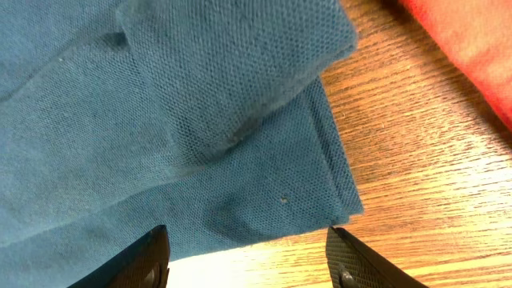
the cloth located at (466, 24) from fingertips, gripper axes = Right by 5.9 cm, then up by 7.2 cm, then forward by 0.7 cm
